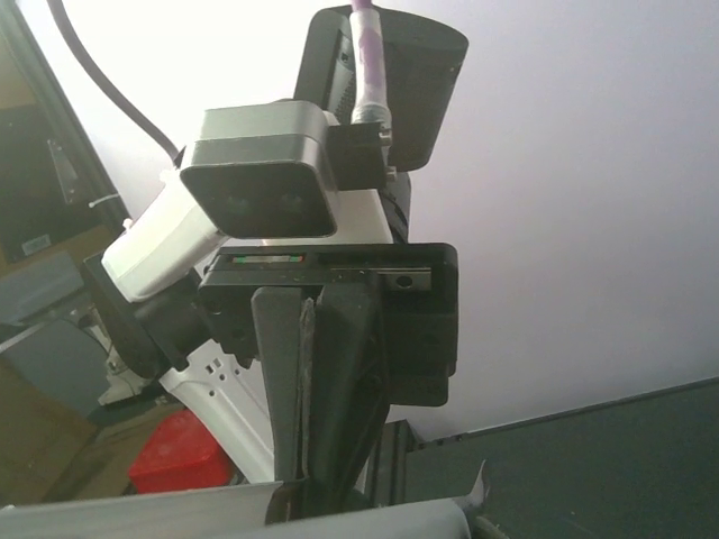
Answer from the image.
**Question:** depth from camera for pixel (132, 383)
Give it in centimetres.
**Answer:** 133

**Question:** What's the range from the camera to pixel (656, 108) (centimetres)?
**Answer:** 60

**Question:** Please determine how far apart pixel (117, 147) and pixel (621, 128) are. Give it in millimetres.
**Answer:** 680

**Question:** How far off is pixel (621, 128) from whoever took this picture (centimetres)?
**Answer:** 61

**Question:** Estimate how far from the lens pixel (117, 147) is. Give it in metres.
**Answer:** 0.69

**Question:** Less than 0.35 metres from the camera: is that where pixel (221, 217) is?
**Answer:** Yes

